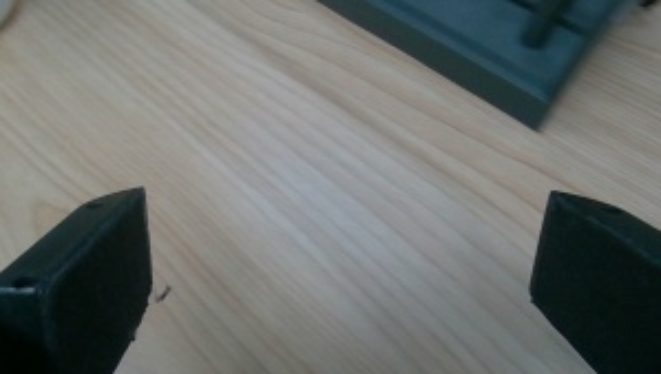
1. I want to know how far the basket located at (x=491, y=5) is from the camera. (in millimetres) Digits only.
181
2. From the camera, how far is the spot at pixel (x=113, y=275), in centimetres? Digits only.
7.6
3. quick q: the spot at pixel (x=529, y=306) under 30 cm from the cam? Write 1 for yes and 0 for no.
1
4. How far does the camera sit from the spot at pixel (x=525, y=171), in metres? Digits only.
0.165
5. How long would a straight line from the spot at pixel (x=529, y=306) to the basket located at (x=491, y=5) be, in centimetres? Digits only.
10.8
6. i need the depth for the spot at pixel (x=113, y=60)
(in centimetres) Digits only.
19.0
